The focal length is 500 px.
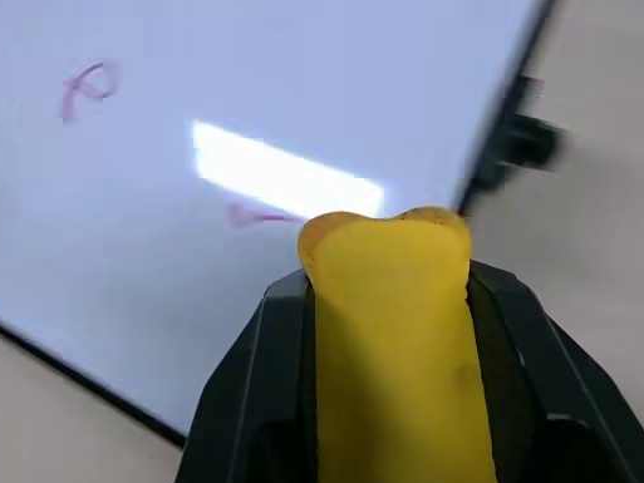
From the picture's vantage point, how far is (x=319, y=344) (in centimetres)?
8.4

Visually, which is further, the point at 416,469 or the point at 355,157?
the point at 355,157

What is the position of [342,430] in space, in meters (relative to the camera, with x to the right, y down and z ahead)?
(0.003, 0.031, 0.080)

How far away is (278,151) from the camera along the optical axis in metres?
0.159

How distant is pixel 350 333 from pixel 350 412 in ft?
0.042

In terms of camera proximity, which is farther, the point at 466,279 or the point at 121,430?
the point at 121,430

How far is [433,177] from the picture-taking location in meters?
0.143

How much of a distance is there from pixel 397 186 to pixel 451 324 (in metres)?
0.069

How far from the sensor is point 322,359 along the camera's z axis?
8.4 cm

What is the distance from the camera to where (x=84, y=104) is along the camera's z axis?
0.182 m

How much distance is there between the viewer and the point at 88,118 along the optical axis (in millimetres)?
180

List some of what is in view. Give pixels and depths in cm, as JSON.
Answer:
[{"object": "tick", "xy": [250, 215], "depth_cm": 15.8}, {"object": "eraser", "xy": [392, 353], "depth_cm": 8.0}]

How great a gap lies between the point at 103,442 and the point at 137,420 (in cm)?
1.6

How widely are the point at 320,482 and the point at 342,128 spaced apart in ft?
0.348

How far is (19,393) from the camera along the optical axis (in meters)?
0.176

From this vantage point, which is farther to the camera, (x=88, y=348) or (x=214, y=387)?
(x=88, y=348)

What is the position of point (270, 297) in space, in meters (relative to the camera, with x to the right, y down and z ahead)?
(-0.008, 0.009, 0.083)

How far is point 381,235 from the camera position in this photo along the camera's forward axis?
0.089m
